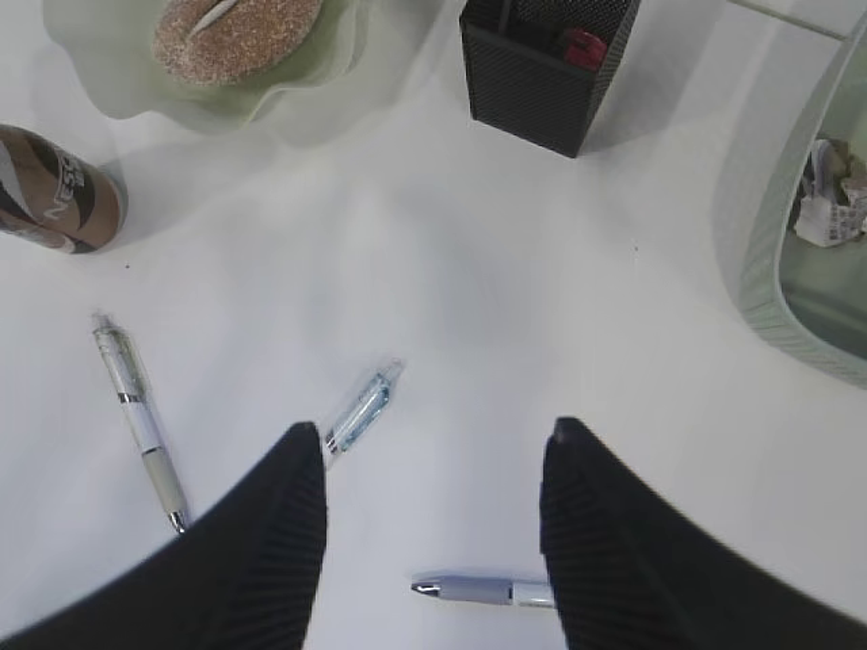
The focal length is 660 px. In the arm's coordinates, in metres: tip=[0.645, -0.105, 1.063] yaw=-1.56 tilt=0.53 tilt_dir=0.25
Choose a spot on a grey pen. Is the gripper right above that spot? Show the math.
Grey pen: at (115, 348)
Where the gripper would land: (484, 379)
Gap right in the picture ≈ -0.229 m
Gap up in the picture ≈ 0.020 m
Picture right, in the arm's axes = (cos(yaw), sin(yaw)) = (cos(-1.56), sin(-1.56)) = (0.011, -1.000)
Picture up, in the arm's axes = (-sin(yaw), cos(yaw)) = (1.000, 0.011)
Move = gap right × picture right + gap up × picture up = -0.229 × (0.011, -1.000) + 0.020 × (1.000, 0.011) = (0.017, 0.229) m
Target = tip + move = (0.645, -0.105) + (0.017, 0.229) = (0.662, 0.124) m
Length of the move = √(0.017² + 0.229²) = 0.230 m
Lined up (within 0.02 m)? 0.230 ≥ 0.02, so no
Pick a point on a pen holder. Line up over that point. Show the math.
Pen holder: at (529, 94)
Where the gripper would land: (484, 379)
Gap right in the picture ≈ 0.027 m
Gap up in the picture ≈ 0.154 m
Picture right, in the arm's axes = (cos(yaw), sin(yaw)) = (cos(-1.56), sin(-1.56)) = (0.011, -1.000)
Picture up, in the arm's axes = (-sin(yaw), cos(yaw)) = (1.000, 0.011)
Move = gap right × picture right + gap up × picture up = 0.027 × (0.011, -1.000) + 0.154 × (1.000, 0.011) = (0.154, -0.025) m
Target = tip + move = (0.645, -0.105) + (0.154, -0.025) = (0.799, -0.130) m
Length of the move = √(0.154² + (-0.025)²) = 0.156 m
Lined up before moving (within 0.02 m)? 0.156 ≥ 0.02, so no
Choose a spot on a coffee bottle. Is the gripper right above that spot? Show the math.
Coffee bottle: at (61, 203)
Where the gripper would land: (484, 379)
Gap right in the picture ≈ -0.236 m
Gap up in the picture ≈ 0.102 m
Picture right, in the arm's axes = (cos(yaw), sin(yaw)) = (cos(-1.56), sin(-1.56)) = (0.011, -1.000)
Picture up, in the arm's axes = (-sin(yaw), cos(yaw)) = (1.000, 0.011)
Move = gap right × picture right + gap up × picture up = -0.236 × (0.011, -1.000) + 0.102 × (1.000, 0.011) = (0.099, 0.237) m
Target = tip + move = (0.645, -0.105) + (0.099, 0.237) = (0.744, 0.132) m
Length of the move = √(0.099² + 0.237²) = 0.257 m
Lined up (within 0.02 m)? 0.257 ≥ 0.02, so no
